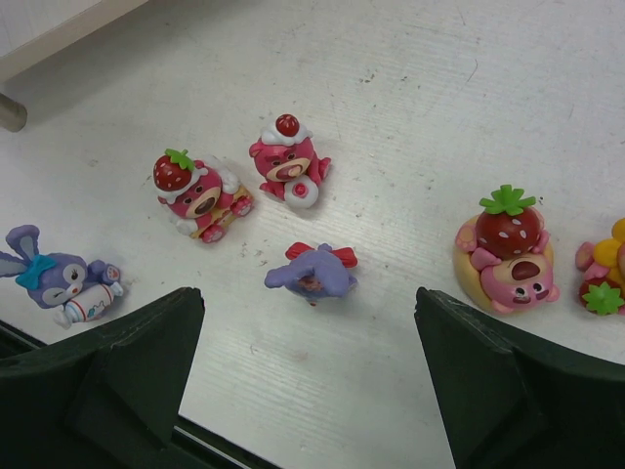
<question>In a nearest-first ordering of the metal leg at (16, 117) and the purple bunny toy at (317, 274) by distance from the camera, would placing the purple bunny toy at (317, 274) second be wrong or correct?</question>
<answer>wrong</answer>
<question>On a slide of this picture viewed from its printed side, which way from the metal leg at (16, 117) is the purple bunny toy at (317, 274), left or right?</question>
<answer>right</answer>
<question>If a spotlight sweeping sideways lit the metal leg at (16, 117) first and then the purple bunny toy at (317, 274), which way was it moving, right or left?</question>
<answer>right</answer>
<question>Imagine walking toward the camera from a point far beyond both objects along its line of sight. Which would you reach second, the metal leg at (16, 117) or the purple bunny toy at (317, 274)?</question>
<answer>the purple bunny toy</answer>
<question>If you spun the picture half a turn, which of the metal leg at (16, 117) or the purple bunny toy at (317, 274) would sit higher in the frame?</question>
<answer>the purple bunny toy</answer>
